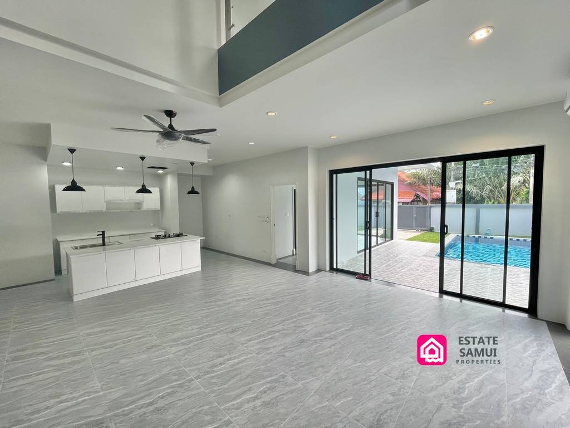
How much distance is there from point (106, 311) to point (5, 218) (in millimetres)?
3284

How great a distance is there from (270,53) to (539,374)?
12.9 ft

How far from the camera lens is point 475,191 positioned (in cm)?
374

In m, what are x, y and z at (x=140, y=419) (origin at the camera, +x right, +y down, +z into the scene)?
(-1.09, 1.55, 1.80)

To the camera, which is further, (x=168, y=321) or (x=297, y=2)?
(x=168, y=321)

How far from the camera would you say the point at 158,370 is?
233 centimetres

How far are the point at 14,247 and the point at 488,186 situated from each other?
8.65m

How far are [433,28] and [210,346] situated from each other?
3.53 meters

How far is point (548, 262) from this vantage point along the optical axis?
313 centimetres

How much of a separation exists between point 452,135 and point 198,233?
781cm

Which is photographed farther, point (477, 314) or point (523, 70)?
point (477, 314)

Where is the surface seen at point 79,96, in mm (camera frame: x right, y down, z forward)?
(-2302, -1318, 2682)

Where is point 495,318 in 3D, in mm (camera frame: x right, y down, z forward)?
(2832, 1403, 3221)

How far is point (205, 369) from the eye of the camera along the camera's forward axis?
2340 millimetres

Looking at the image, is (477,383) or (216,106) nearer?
(477,383)

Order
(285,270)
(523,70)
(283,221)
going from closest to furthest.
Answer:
(523,70) → (285,270) → (283,221)

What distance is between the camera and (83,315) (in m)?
3.50

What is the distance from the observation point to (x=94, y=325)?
3.21m

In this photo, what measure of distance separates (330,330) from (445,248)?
2.57 meters

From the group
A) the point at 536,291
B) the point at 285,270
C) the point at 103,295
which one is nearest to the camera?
the point at 536,291

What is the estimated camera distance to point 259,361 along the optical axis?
2.45m

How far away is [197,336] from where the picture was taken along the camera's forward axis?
9.56 ft

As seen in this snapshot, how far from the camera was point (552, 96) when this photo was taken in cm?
285
